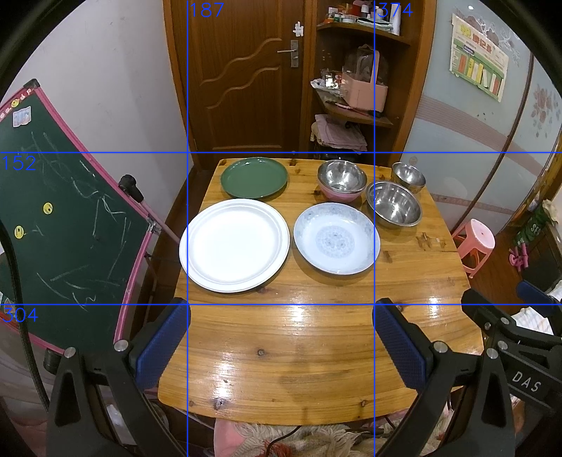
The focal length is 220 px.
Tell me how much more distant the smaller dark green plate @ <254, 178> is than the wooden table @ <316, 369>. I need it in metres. 0.265
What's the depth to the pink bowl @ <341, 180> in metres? 0.510
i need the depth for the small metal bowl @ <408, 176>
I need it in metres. 0.535
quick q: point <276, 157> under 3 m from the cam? Yep.
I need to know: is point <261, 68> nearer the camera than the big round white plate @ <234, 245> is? Nope.
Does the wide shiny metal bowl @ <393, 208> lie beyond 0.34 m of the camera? Yep.
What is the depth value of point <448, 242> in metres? 0.443
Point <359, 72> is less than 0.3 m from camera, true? Nope.
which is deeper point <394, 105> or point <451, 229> point <451, 229>
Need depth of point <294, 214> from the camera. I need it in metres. 0.492
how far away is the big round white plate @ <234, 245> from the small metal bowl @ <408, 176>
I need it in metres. 0.519
